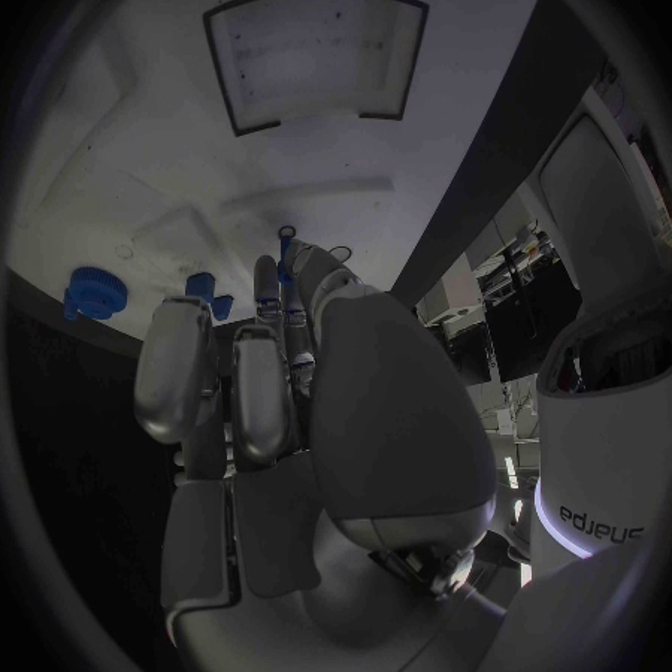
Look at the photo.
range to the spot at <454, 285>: 139 centimetres
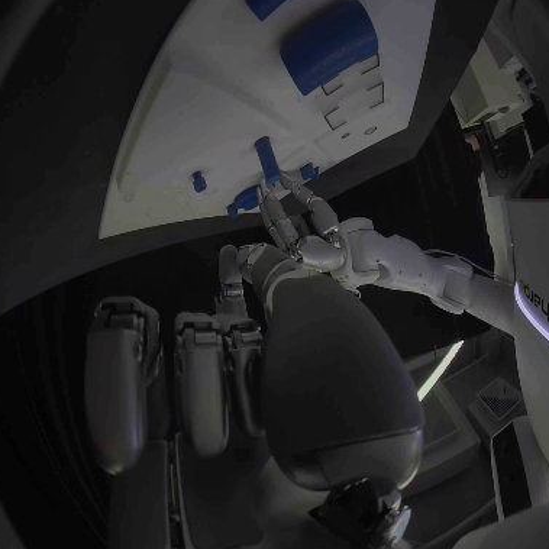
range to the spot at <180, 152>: 14 centimetres
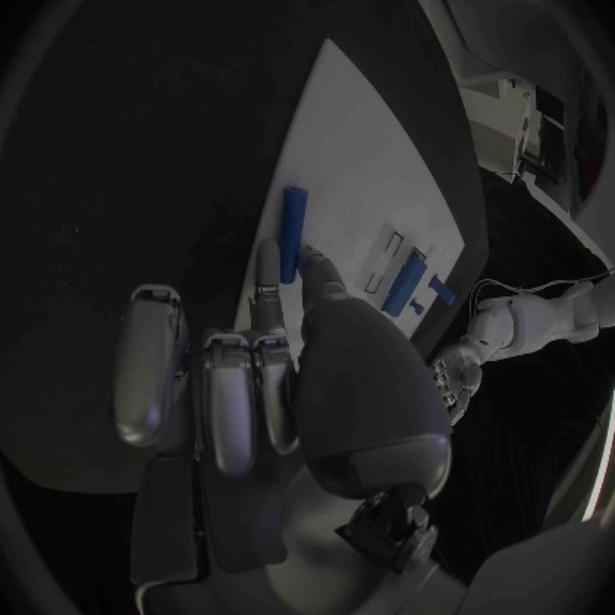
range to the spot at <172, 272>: 11 centimetres
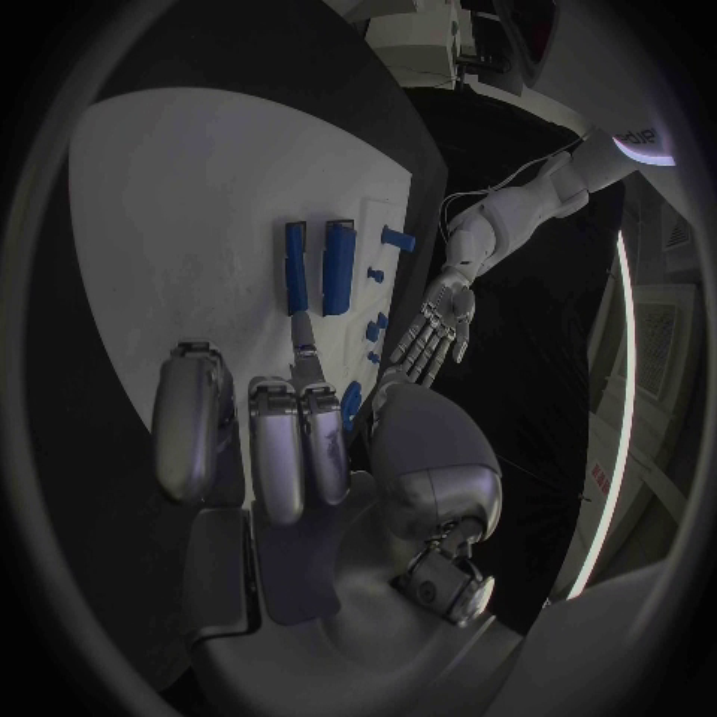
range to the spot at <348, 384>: 34 centimetres
